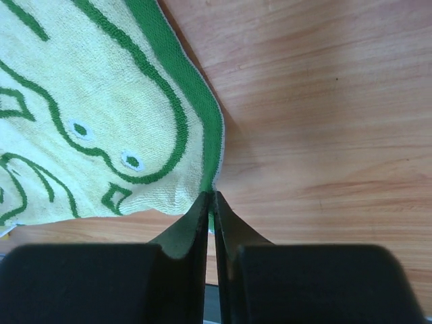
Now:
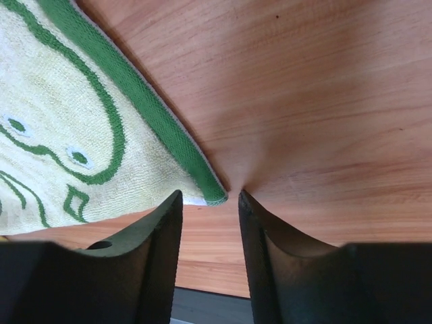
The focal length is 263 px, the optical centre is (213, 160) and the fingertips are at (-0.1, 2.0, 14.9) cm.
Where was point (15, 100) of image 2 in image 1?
[91, 110]
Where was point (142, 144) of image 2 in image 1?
[193, 157]
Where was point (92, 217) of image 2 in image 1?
[126, 209]
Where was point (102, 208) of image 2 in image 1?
[137, 203]
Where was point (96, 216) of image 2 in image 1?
[130, 209]
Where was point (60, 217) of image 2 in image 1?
[95, 210]
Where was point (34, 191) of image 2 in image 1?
[67, 186]
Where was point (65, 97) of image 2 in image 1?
[142, 113]
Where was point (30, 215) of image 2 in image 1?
[59, 208]
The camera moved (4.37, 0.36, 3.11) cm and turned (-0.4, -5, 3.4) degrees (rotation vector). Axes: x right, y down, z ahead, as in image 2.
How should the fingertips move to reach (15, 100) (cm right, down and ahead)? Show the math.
In image 1: (91, 110)
Lens distortion: small
With the camera's turn undone = (91, 110) rotated by (0.4, 5, -3.4) degrees = (115, 116)
Shift in x = 115 − 15 = 100 px
Pixels from centre = 115 − 213 = -98 px
Depth = (focal length × move right − pixels from centre × move ahead) / shift = (263 × 4.37 − (-98) × 3.11) / 100 = (1149.31 − (-304.78)) / 100 = 1454.09 / 100 = 14.5 cm
Right of the camera ≈ -11.1 cm
Down from the camera ≈ -3.4 cm
From the fingertips = (right, down, depth) − fingertips = (-11.1, -3.4, 14.5) − (-0.1, 2.0, 14.9) = (-11.0, -5.4, -0.4) cm
Between the fingers? no
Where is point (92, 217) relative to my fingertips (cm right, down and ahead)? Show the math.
In image 1: (126, 209)
Lens distortion: small
With the camera's turn undone = (126, 209) rotated by (0.4, 5, -3.4) degrees = (154, 210)
Shift in x = 154 − 92 = 62 px
Pixels from centre = 154 − 213 = -59 px
Depth = (focal length × move right − pixels from centre × move ahead) / shift = (263 × 4.37 − (-59) × 3.11) / 62 = (1149.31 − (-183.49)) / 62 = 1332.8 / 62 = 21.5 cm
Right of the camera = (x − centre x) × depth / focal length = (92 − 213) × 21.5 / 263 = -9.9 cm
Down from the camera = (y − centre y) × depth / focal length = (217 − 160) × 21.5 / 263 = 4.7 cm
From the fingertips = (right, down, depth) − fingertips = (-9.9, 4.7, 21.5) − (-0.1, 2.0, 14.9) = (-9.8, 2.7, 6.6) cm
Between the fingers? no
